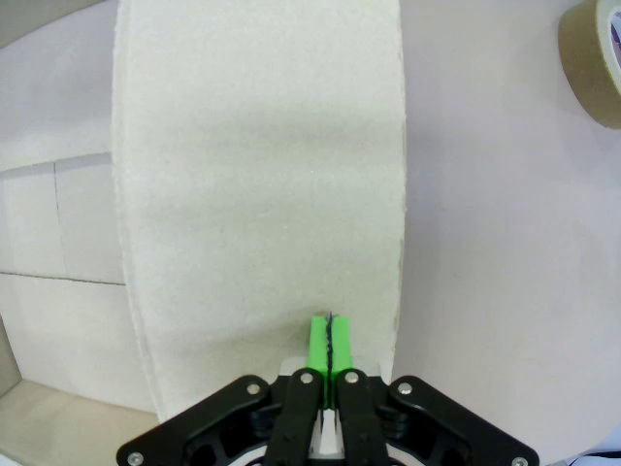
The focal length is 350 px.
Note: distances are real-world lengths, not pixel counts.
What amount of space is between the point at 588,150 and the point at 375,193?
21.5cm

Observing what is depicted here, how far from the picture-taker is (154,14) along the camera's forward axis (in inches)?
3.96

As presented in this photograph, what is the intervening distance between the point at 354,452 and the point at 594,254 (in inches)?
10.78

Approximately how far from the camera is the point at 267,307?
0.129 meters

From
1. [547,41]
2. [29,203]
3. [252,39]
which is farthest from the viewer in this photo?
[29,203]

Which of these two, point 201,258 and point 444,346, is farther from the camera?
point 444,346

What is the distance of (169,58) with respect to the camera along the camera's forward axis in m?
0.104

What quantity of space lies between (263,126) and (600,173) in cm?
26.5

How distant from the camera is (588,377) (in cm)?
24.4

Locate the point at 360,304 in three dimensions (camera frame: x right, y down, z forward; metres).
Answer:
(0.020, 0.025, 0.134)

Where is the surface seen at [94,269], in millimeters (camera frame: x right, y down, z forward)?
(-165, 21, 228)

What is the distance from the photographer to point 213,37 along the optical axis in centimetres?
10.3

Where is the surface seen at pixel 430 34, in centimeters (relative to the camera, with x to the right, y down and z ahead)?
(7.9, -13.6, 19.0)

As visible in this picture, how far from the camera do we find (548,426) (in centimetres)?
25.7

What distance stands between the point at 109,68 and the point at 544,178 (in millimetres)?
322

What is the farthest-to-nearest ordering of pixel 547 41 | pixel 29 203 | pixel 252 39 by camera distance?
1. pixel 29 203
2. pixel 547 41
3. pixel 252 39

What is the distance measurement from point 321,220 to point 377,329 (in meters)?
0.052

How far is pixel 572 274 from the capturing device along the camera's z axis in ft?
0.728

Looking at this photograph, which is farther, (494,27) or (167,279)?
(494,27)

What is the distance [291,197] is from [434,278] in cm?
14.5

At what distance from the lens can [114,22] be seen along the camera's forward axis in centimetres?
18.6

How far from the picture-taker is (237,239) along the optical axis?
0.121 m

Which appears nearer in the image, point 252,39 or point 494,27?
point 252,39
